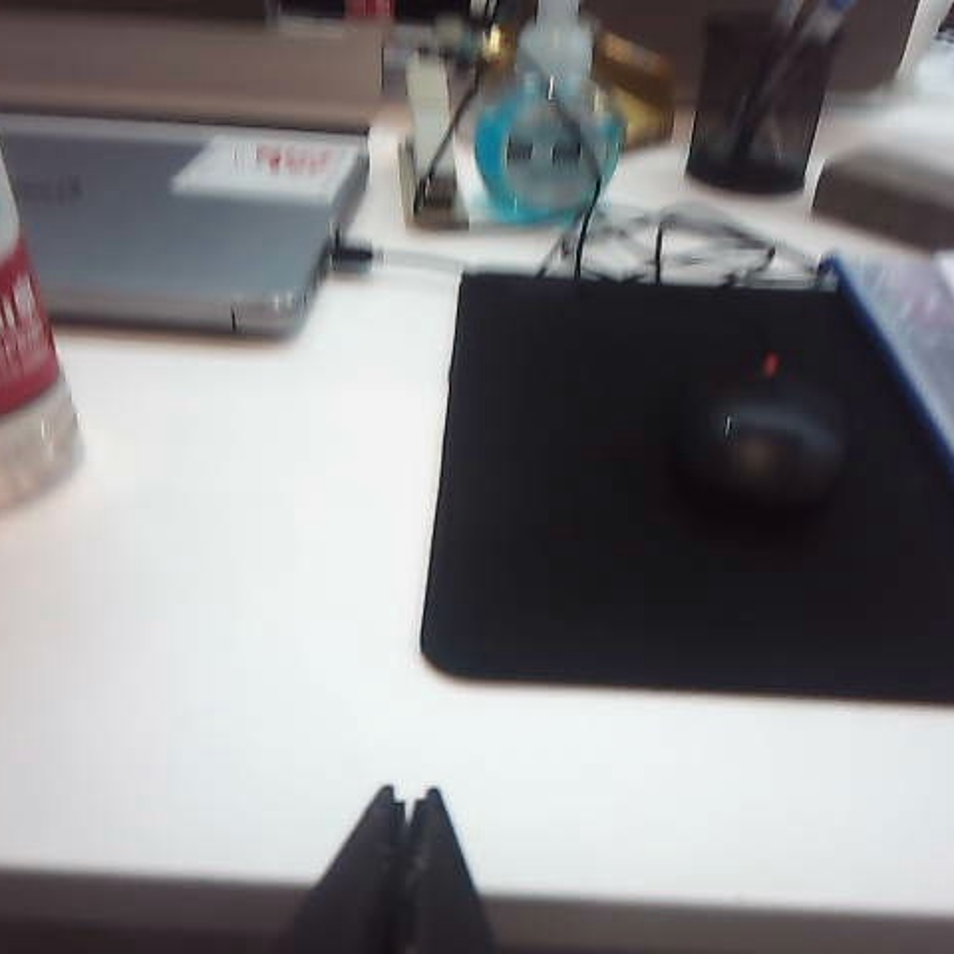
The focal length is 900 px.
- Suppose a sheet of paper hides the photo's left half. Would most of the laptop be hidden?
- yes
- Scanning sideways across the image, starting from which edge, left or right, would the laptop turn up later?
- right
